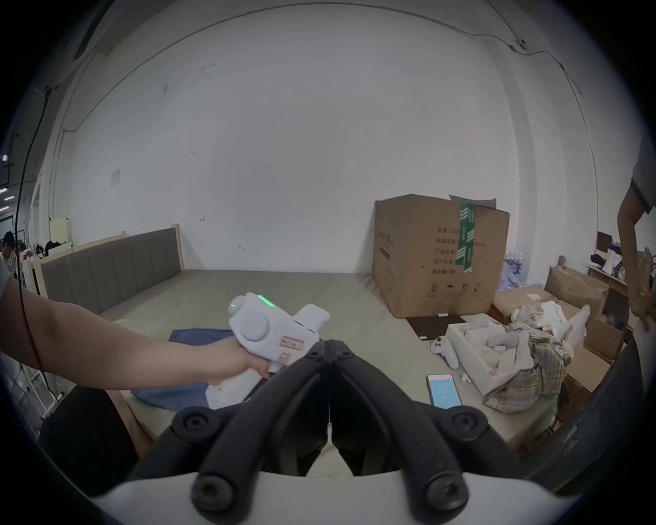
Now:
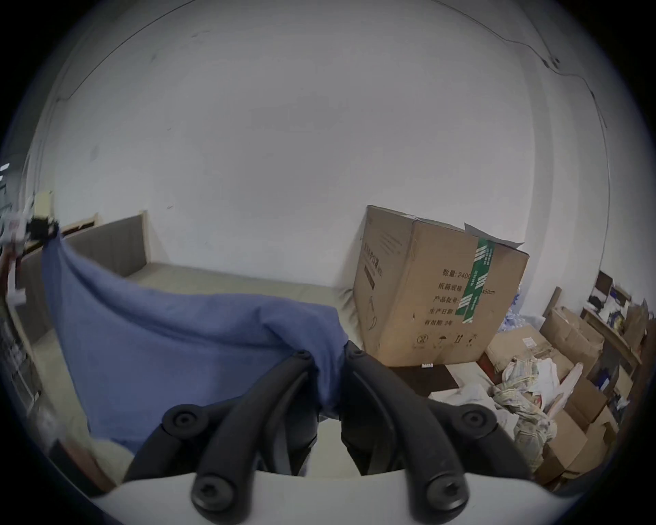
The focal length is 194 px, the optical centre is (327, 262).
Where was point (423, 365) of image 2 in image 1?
[439, 315]
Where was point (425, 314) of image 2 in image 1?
[431, 265]
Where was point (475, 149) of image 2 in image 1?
[458, 142]
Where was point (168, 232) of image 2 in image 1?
[201, 241]
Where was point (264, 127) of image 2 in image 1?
[283, 145]
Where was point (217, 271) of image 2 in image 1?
[250, 270]
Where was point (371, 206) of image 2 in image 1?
[378, 201]
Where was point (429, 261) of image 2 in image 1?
[425, 221]
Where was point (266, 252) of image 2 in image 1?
[294, 248]
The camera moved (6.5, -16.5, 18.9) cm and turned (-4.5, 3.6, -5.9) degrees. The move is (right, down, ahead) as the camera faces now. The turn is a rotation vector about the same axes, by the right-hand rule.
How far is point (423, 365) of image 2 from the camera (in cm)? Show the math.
Match in image 1: (439, 315)
Lens distortion: too large to triangulate
Estimated depth ≈ 60.6 cm
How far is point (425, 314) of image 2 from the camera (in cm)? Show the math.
Match in image 1: (431, 265)
Lens distortion: too large to triangulate
Estimated depth ≈ 53.3 cm
